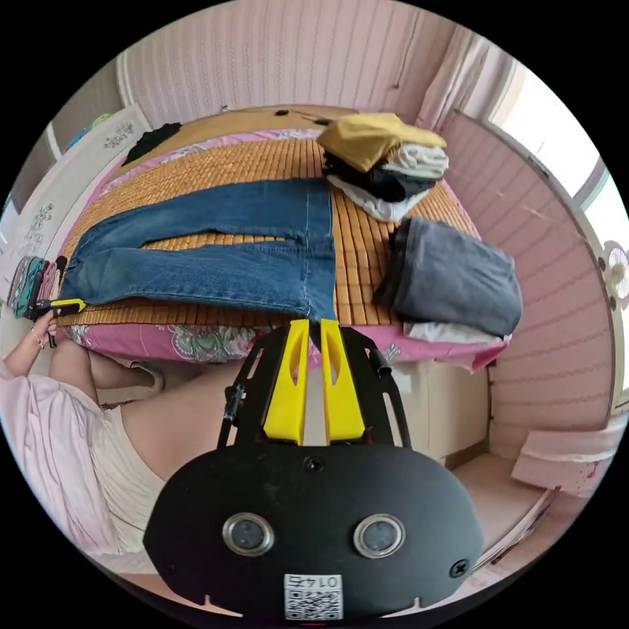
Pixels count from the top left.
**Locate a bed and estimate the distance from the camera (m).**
(x=216, y=344), 0.296 meters

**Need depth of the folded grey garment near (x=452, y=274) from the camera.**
0.257 meters

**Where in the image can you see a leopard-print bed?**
No leopard-print bed in view, so I can't say.

